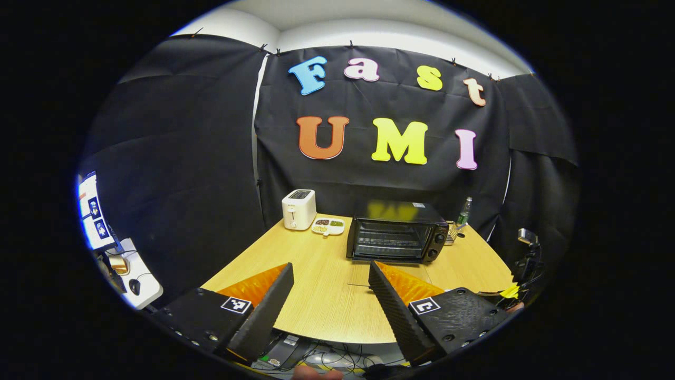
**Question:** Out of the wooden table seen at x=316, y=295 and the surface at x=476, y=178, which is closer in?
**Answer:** Should be the wooden table seen at x=316, y=295.

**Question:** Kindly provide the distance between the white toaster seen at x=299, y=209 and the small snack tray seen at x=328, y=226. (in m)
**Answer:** approx 0.165 m

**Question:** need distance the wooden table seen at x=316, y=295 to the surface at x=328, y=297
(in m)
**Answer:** About 0.032 m.

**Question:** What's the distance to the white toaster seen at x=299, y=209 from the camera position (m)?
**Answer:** That's 0.676 m.

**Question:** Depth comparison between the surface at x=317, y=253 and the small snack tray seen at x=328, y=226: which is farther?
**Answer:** The small snack tray seen at x=328, y=226 is the more distant one.

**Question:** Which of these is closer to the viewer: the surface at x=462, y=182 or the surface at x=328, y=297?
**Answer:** The surface at x=328, y=297, I think.

